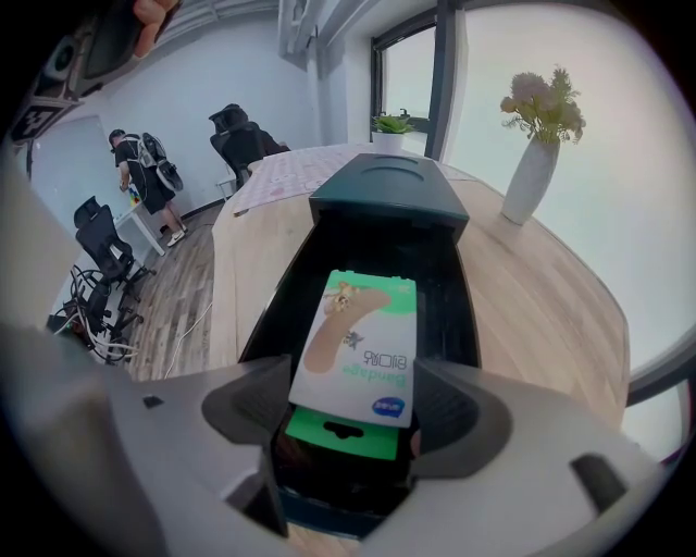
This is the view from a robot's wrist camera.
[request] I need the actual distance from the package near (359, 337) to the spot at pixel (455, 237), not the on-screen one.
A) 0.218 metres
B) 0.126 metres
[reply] B)
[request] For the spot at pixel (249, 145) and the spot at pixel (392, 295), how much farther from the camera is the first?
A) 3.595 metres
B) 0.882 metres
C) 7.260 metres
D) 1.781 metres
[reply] B)
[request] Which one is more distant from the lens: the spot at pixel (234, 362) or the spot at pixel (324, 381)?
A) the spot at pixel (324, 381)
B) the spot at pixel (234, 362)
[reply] B)
